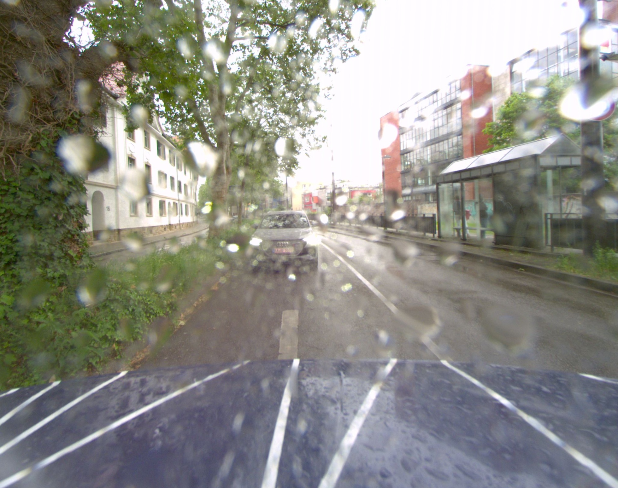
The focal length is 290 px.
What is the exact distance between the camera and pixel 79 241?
135 inches

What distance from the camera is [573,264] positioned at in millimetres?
6956

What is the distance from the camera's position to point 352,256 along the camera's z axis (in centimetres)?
1063

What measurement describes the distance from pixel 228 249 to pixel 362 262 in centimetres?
427

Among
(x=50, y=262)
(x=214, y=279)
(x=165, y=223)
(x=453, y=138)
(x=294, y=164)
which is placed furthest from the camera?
(x=453, y=138)

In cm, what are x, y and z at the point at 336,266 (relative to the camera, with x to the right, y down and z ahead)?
(79, 66, 879)

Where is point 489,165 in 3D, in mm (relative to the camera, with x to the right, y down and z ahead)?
(5981, -2635, 9608)

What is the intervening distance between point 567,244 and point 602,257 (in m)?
1.41

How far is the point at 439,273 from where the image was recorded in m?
7.53

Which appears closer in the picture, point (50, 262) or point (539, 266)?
point (50, 262)

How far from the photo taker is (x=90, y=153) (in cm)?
357

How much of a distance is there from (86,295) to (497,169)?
10459mm

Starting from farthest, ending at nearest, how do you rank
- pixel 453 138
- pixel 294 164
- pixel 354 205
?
pixel 354 205 > pixel 453 138 > pixel 294 164

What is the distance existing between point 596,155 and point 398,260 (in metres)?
25.8

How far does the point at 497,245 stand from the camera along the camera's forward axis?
9.30m

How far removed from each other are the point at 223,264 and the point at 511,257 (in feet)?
26.7

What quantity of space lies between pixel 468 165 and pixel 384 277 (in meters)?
6.82

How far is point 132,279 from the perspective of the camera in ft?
21.5

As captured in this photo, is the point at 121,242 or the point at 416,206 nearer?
the point at 121,242

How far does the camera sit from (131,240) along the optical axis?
20962mm

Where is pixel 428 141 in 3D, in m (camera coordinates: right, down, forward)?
(16.50, -14.34, 39.48)

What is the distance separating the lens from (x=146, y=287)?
4860mm

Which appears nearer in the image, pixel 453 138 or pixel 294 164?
pixel 294 164
